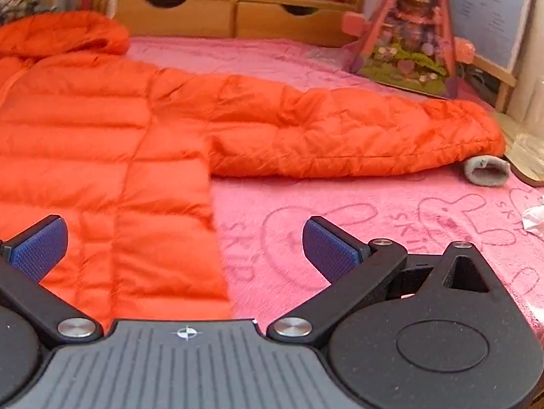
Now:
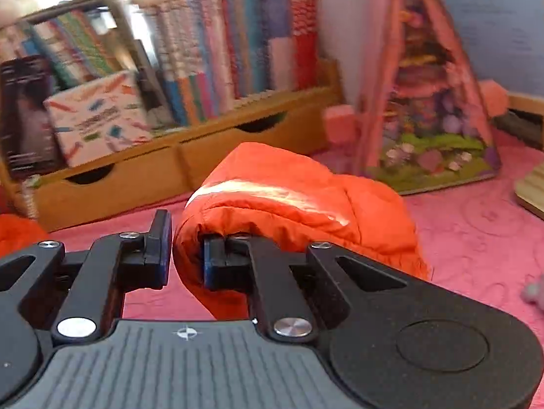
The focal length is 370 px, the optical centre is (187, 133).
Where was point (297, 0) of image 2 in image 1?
out of view
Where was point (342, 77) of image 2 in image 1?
[365, 2]
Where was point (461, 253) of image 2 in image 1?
hidden
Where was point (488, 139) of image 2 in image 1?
[451, 71]
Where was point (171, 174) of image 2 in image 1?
[224, 20]
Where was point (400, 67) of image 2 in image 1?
out of view
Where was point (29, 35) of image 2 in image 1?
out of view
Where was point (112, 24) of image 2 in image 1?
out of view
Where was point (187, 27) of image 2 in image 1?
out of view
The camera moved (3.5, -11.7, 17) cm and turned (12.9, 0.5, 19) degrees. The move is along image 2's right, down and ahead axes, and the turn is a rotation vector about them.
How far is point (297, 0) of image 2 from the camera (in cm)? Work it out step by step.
Same point in image 1: out of view, so can't triangulate
Depth by eye ≈ 47.5 cm
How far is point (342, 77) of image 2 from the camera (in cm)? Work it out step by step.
Same point in image 1: (365, 2)
Lens distortion: too large to triangulate
Depth by eye ≈ 47.0 cm
